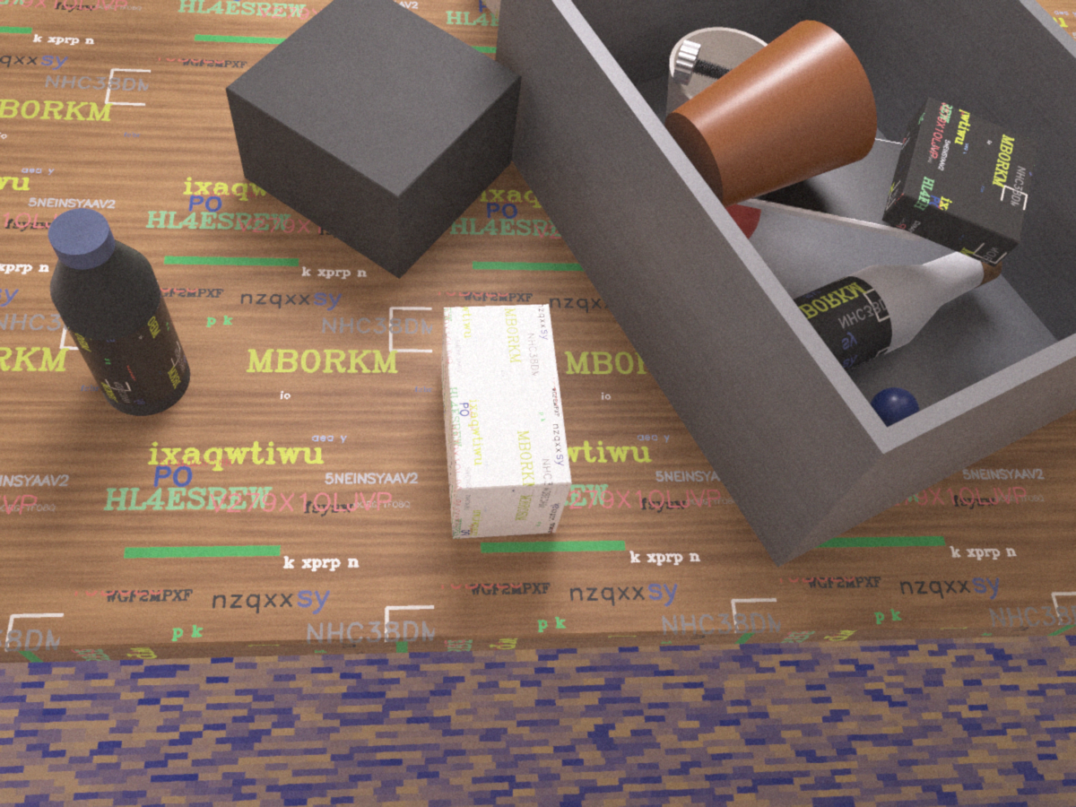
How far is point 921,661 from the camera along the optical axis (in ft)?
5.027

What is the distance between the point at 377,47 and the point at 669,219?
0.251 meters

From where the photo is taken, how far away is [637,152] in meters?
0.619

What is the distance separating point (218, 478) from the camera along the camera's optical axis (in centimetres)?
65.3

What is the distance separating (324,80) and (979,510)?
523 mm

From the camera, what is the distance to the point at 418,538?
648 mm

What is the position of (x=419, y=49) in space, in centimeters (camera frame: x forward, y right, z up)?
(71.7, -8.2, 24.3)

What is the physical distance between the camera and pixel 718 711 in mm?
1467

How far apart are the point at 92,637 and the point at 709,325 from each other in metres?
0.401

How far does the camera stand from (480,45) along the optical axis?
85.1 centimetres

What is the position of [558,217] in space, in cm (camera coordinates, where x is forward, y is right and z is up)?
(76.0, 1.5, 13.5)

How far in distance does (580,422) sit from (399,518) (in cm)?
13.7

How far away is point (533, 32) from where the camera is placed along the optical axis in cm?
67.9

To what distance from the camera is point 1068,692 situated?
1534mm

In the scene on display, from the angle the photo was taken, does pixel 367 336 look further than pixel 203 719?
No

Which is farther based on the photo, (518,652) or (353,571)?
(518,652)

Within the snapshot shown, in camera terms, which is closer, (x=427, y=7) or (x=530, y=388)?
(x=530, y=388)
